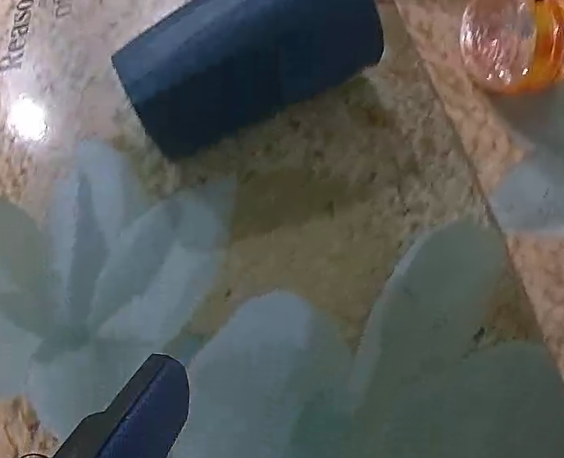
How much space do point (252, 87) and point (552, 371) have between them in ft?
0.603

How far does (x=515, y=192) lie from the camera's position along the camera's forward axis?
8.99 inches

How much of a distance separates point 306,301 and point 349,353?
29 mm

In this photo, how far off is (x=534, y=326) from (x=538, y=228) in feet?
0.164

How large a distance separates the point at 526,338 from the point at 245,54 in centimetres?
17.5

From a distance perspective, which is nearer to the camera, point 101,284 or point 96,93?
point 101,284

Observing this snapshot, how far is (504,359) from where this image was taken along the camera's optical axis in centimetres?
19.9

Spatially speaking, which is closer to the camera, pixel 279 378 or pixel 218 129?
pixel 279 378

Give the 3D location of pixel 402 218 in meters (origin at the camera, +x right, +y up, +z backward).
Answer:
(0.055, 0.005, -0.227)

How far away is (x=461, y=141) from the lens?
24.1 cm

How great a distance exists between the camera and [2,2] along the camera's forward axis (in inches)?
12.14

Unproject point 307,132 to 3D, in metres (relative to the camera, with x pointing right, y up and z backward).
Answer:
(0.012, 0.048, -0.247)

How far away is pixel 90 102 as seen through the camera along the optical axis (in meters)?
0.264

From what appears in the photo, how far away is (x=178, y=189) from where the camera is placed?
0.239 metres

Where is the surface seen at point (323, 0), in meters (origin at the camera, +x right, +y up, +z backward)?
(0.014, 0.097, -0.198)

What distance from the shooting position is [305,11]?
199 mm

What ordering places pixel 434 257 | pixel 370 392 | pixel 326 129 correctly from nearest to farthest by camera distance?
pixel 370 392 < pixel 434 257 < pixel 326 129

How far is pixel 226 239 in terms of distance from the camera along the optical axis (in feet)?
0.746

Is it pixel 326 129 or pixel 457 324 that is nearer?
pixel 457 324

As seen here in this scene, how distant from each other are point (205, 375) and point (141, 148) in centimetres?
11.7

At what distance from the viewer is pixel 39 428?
19.9cm

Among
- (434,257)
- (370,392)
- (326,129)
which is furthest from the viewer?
(326,129)

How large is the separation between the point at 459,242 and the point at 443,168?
0.040 metres
